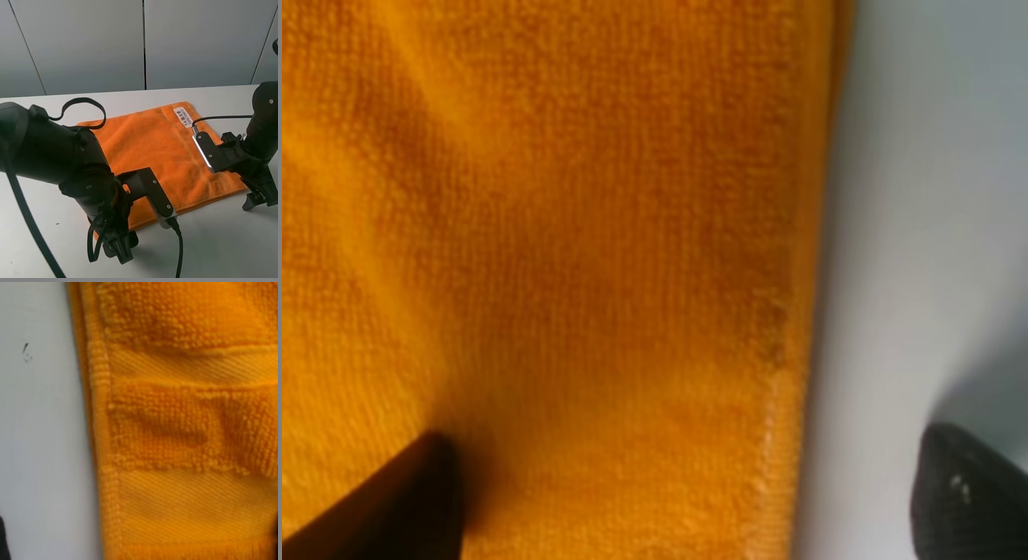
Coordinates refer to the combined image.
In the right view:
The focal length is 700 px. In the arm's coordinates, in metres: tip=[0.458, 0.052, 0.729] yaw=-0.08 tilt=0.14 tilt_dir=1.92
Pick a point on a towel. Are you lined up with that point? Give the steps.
Towel: pixel (550, 256)
Spot straight below the gripper: (679, 457)
Gap right in the image: about -0.018 m
Gap up in the image: about 0.039 m
Image right, in the arm's axes = (cos(yaw), sin(yaw)) = (cos(-0.08), sin(-0.08)) = (0.997, -0.080)
Image up, in the arm's axes = (-sin(yaw), cos(yaw)) = (0.080, 0.997)
Move = gap right * image right + gap up * image up = -0.018 * (0.997, -0.080) + 0.039 * (0.080, 0.997) = (-0.015, 0.040) m
Goal = tip + move = (0.458, 0.052) + (-0.015, 0.040) = (0.443, 0.092) m
Length of the move = sqrt((-0.015)^2 + 0.040^2) = 0.043 m
Lined up (within 0.02 m)? 0.043 >= 0.02, so no
